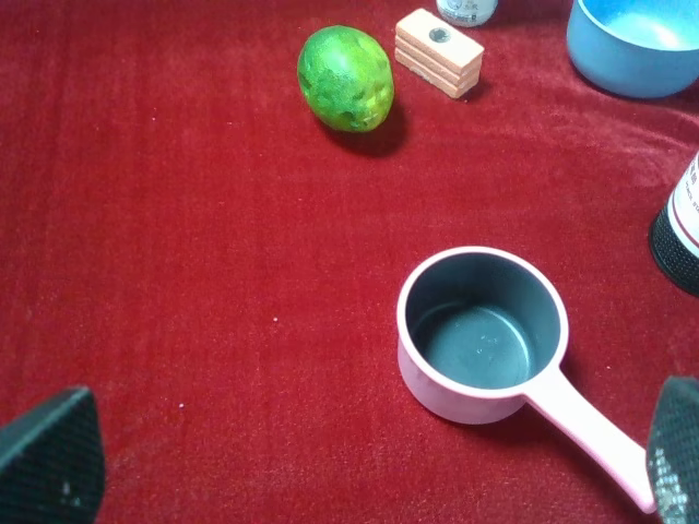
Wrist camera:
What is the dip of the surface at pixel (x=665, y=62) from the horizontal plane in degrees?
86
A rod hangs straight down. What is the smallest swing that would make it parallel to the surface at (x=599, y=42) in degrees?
3
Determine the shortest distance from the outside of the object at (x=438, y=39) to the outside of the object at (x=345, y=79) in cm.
4.6
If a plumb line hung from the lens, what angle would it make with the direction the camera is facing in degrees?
33
